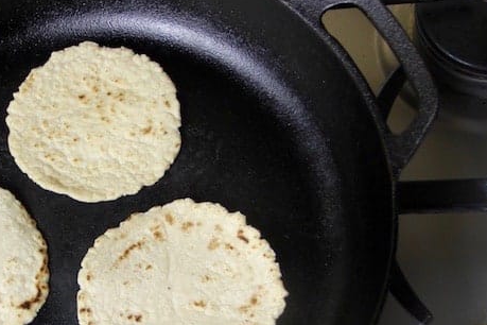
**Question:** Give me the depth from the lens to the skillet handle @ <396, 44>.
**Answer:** The estimated depth of the skillet handle @ <396, 44> from the camera is 684 mm.

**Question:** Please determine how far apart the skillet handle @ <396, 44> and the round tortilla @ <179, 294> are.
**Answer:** The straight-line distance between the skillet handle @ <396, 44> and the round tortilla @ <179, 294> is 188 mm.

